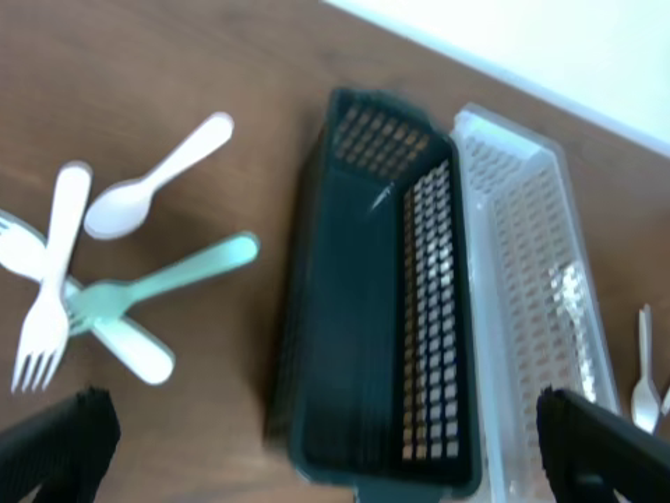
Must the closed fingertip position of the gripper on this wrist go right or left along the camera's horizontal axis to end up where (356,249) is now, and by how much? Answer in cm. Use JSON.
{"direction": "right", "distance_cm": 2.3}

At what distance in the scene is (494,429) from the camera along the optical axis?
406 mm

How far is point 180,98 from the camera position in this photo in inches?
15.65

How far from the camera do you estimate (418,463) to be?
0.317m

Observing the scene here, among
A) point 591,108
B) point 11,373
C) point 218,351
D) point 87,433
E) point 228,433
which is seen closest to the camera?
point 87,433

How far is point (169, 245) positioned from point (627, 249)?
1.980 ft

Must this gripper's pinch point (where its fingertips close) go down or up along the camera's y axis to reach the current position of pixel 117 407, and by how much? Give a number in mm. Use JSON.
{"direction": "down", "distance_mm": 64}

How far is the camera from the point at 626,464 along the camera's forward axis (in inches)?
2.73

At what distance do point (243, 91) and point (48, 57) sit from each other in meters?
0.164

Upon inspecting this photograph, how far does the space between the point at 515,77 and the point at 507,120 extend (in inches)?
3.23

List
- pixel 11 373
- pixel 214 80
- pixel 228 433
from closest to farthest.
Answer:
pixel 11 373
pixel 228 433
pixel 214 80

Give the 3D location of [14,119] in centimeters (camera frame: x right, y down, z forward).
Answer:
(-23.4, -9.6, 32.1)

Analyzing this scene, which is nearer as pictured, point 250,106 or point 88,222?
point 88,222

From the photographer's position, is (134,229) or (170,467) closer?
(170,467)

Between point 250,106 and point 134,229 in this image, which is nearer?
point 134,229

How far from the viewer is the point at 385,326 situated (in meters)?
0.393

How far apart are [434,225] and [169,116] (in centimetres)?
24.6

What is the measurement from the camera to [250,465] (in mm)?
300

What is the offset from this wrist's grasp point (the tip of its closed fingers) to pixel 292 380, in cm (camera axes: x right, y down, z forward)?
(-2.3, 4.8, 19.0)

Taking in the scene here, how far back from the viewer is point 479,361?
42.3 centimetres

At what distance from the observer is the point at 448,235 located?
372mm

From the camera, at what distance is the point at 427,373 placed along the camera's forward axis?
34.0 cm

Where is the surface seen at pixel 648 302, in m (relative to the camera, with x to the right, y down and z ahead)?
(0.406, 0.066, 0.595)

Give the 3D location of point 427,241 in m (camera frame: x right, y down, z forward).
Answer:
(0.080, -0.009, 0.395)

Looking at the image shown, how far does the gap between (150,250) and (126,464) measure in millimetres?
143

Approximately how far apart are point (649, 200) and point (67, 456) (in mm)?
865

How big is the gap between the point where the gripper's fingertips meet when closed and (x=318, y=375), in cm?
25.7
